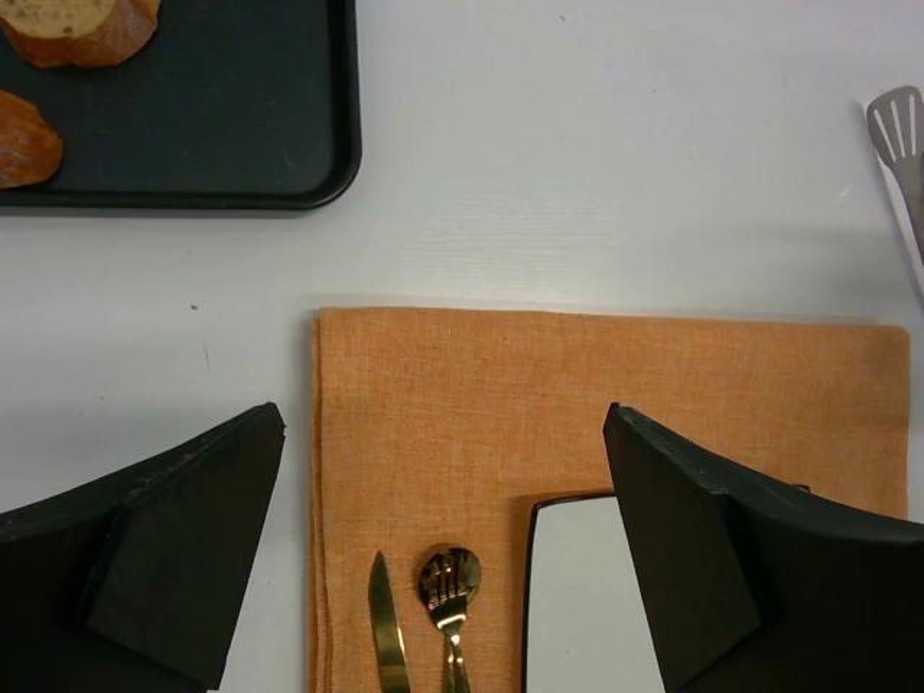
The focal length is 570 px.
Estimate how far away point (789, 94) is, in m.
0.444
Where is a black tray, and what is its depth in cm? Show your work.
Pixel: (233, 114)
Endpoints: (36, 104), (358, 104)
Apparent size = 358 - 36 = 322 px
Real size: about 17.6 cm
Distance from the camera = focal length * real size / apparent size = 570 * 17.6 / 322 = 31.2 cm
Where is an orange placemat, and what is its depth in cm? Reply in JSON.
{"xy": [459, 417], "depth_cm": 34.8}
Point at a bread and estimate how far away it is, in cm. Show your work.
Pixel: (31, 145)
Endpoints: (31, 104), (31, 184)
Apparent size = 184 - 104 = 80 px
Real size: about 4.3 cm
Distance from the camera = focal length * real size / apparent size = 570 * 4.3 / 80 = 30.6 cm
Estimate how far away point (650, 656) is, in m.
0.376
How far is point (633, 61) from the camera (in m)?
0.409
